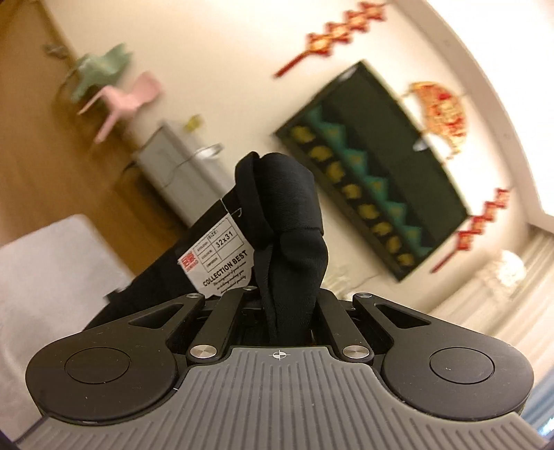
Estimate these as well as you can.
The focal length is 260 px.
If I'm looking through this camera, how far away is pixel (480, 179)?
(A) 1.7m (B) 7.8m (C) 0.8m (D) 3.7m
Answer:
A
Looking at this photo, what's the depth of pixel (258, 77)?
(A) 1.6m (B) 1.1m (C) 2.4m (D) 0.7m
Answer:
A
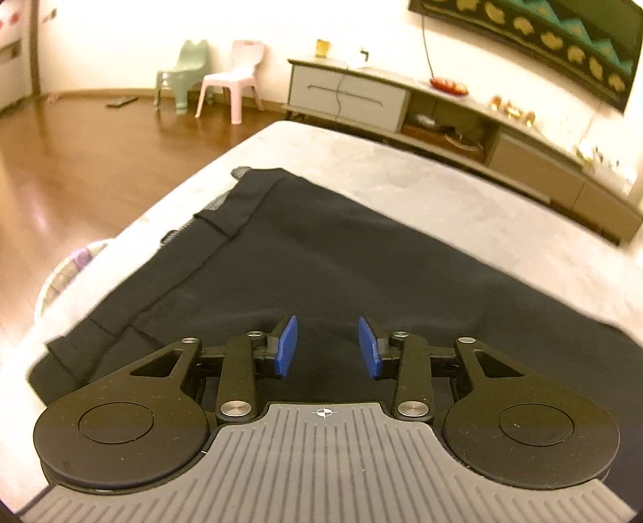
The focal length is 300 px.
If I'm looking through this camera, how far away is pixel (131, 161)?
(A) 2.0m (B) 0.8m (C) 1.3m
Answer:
C
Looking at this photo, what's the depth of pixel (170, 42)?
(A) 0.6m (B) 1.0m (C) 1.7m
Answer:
C
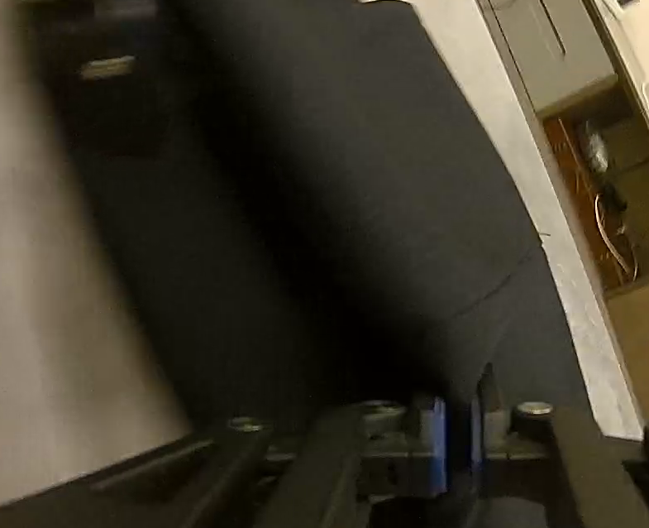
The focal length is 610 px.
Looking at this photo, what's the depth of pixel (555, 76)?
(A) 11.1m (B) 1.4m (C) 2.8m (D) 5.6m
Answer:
B
